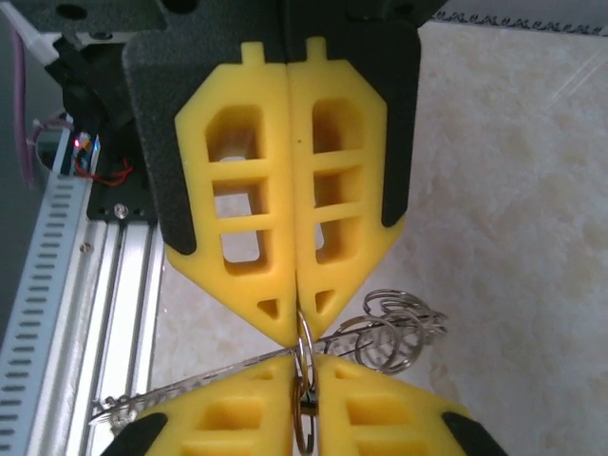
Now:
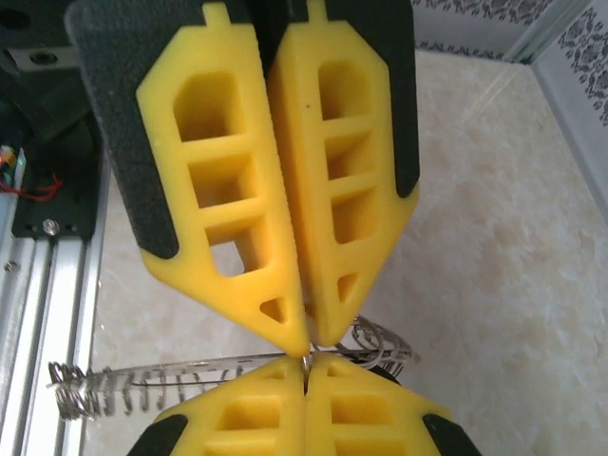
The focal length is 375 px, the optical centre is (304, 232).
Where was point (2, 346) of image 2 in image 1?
[76, 323]
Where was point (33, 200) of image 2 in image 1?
[106, 185]
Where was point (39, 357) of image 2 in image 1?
[108, 334]
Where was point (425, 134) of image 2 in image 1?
[504, 121]
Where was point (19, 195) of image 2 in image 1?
[94, 179]
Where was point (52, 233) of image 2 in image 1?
[122, 217]
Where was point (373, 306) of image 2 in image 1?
[440, 306]
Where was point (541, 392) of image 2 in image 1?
out of view
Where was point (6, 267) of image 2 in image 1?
[81, 248]
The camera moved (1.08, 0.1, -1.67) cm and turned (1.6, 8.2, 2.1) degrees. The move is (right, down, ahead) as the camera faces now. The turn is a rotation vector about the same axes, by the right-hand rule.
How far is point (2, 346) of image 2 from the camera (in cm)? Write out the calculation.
Match in image 1: (76, 323)
Lens distortion: small
With the camera's turn undone = (76, 323) rotated by (-1.6, -8.2, -2.1) degrees = (-3, 355)
Parallax in y = 355 - 346 = 9 px, too small to triangulate
Depth by eye ~ 32.5 cm
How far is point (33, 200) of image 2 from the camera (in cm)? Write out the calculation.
Match in image 1: (106, 185)
Lens distortion: small
With the camera's turn undone = (106, 185) rotated by (-1.6, -8.2, -2.1) degrees = (30, 201)
Parallax in x = 30 - 33 = -3 px, too small to triangulate
Depth by eye ~ 37.4 cm
